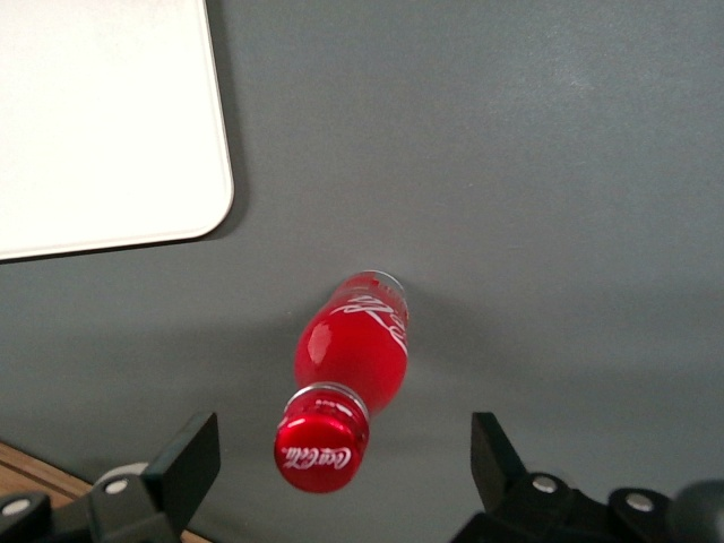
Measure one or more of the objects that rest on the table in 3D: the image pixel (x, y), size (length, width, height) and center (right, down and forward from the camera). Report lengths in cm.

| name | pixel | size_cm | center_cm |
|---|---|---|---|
| red Coca-Cola bottle | [351, 359] | [4.6, 4.2, 17.5] | [-0.1, 3.0, 21.4] |

